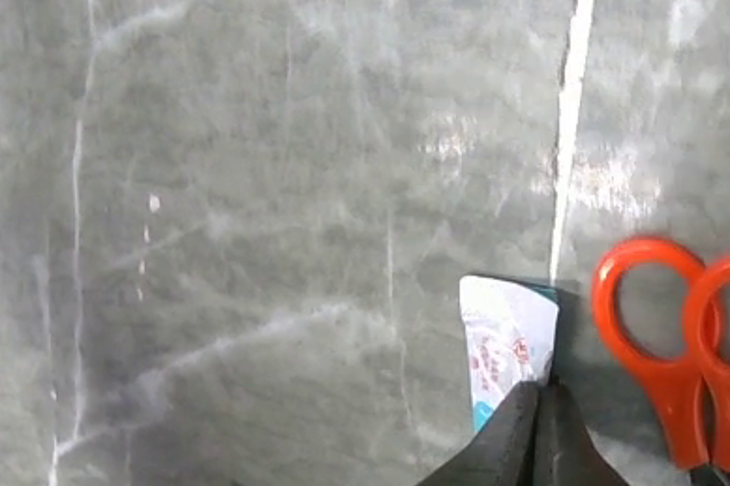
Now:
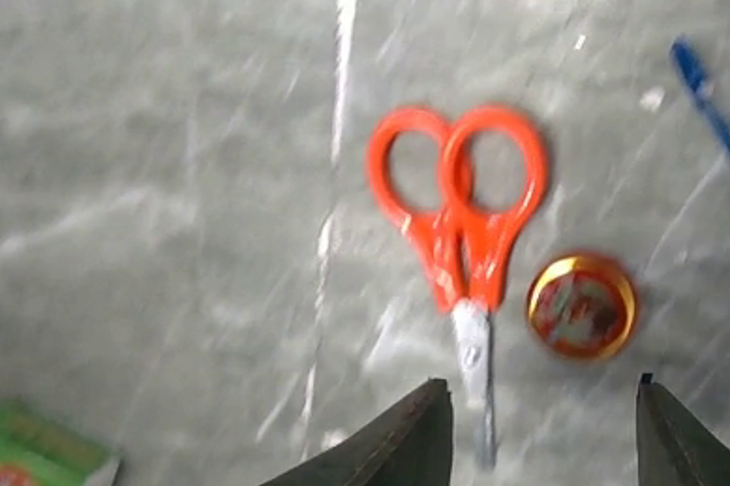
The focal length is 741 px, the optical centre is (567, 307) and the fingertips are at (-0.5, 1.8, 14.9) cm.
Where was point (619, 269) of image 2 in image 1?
out of view
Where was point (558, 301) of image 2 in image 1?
out of view
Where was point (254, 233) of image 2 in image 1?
[459, 357]
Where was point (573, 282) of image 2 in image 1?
out of view
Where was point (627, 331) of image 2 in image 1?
out of view
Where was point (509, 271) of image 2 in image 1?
out of view
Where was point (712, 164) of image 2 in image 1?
out of view
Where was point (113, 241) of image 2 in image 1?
[315, 351]
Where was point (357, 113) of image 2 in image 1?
[578, 236]
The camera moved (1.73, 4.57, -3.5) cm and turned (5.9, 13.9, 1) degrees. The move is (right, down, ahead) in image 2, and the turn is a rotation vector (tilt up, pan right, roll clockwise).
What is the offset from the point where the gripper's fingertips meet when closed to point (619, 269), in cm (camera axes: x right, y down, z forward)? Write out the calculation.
In image 1: out of view, so can't triangulate
Depth ≈ 16.9 cm
Right of the camera = (x - centre x) · depth / focal length = (619 - 567) · 16.9 / 741 = 1.2 cm
Down from the camera = (y - centre y) · depth / focal length = (269 - 307) · 16.9 / 741 = -0.9 cm
From the fingertips = (right, down, depth) - fingertips = (1.2, -0.9, 16.9) - (-0.5, 1.8, 14.9) = (1.7, -2.7, 2.0) cm
Between the fingers? no
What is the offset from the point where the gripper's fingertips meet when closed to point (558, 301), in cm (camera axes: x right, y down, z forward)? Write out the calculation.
In image 1: out of view, so can't triangulate
Depth ≈ 16.9 cm
Right of the camera = (x - centre x) · depth / focal length = (558 - 567) · 16.9 / 741 = -0.2 cm
Down from the camera = (y - centre y) · depth / focal length = (301 - 307) · 16.9 / 741 = -0.1 cm
From the fingertips = (right, down, depth) - fingertips = (-0.2, -0.1, 16.9) - (-0.5, 1.8, 14.9) = (0.3, -1.9, 2.0) cm
Between the fingers? no
